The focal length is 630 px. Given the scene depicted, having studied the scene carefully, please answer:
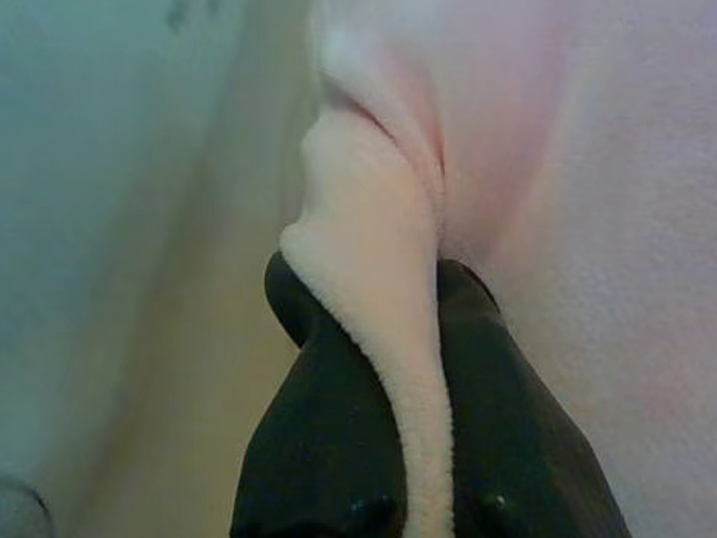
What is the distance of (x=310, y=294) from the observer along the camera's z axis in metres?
0.071

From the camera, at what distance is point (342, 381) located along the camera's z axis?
6.2 centimetres

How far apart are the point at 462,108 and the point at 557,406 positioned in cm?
4.8

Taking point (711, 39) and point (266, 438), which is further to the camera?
point (711, 39)

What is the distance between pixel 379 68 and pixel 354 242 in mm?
36

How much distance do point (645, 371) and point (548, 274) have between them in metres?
0.017

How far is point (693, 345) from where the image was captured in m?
0.076

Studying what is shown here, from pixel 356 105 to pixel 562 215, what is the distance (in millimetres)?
35

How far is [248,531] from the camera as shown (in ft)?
0.185

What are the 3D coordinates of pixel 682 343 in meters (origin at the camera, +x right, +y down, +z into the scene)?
(0.039, 0.009, 0.077)

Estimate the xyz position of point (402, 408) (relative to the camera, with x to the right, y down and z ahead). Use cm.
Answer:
(0.4, 1.3, 6.1)

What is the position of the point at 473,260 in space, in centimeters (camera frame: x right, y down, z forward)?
(1.6, -0.1, 9.0)

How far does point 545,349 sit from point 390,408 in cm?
3.1

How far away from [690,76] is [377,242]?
0.049m

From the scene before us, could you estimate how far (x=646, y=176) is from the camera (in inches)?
3.26

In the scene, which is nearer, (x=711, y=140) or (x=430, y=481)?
(x=430, y=481)

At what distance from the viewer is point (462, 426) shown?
0.200 feet

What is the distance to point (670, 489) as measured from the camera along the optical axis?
7.1 cm

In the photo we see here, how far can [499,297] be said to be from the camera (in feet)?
0.292

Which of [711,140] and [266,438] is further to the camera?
[711,140]

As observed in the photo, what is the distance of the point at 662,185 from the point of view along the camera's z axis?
82mm
